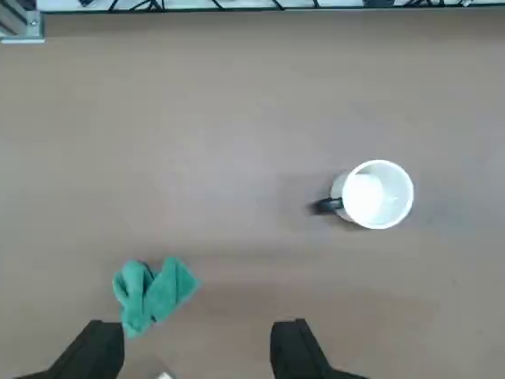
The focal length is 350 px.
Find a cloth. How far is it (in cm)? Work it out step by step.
Location: (152, 291)
Opposite edges: (121, 312), (180, 261)
Size in pixels = √((180 − 121)² + (312 − 261)²) = 78 px
True size ≈ 12.7 cm
Depth = focal length × true size / size in pixels = 350 × 12.7 / 78 = 57.0 cm
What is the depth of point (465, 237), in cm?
55.6
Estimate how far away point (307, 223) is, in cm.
56.5
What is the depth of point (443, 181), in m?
0.553
